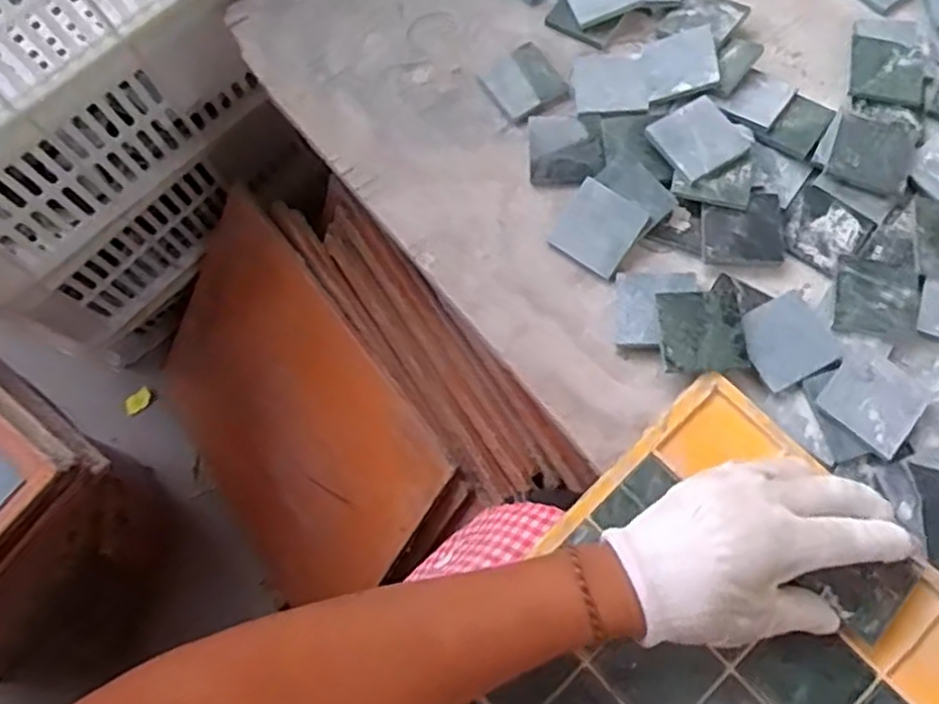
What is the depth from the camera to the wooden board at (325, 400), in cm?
74.6
